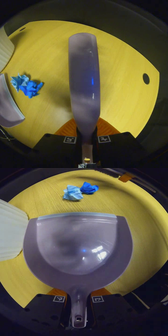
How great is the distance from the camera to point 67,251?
157mm

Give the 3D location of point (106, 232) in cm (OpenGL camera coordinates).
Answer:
(5.1, 5.0, -15.6)

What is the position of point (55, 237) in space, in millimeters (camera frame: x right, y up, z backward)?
(-61, 36, -151)

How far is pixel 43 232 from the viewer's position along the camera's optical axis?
14.3cm

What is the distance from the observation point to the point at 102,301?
0.06 metres

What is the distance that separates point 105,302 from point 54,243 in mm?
151

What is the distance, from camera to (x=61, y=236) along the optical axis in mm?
152

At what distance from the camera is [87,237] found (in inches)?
6.18

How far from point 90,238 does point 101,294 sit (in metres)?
0.12

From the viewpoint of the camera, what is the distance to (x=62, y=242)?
0.15 meters

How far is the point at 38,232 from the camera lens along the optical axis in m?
0.14

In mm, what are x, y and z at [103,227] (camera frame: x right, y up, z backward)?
(44, 61, -154)

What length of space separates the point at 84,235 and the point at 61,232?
5.0 cm

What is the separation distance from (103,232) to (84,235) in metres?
0.04

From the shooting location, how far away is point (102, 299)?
6.8 centimetres

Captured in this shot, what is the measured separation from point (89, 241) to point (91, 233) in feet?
0.06

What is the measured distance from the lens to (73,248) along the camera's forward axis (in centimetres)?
15.8

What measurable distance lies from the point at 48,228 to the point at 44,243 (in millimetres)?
38
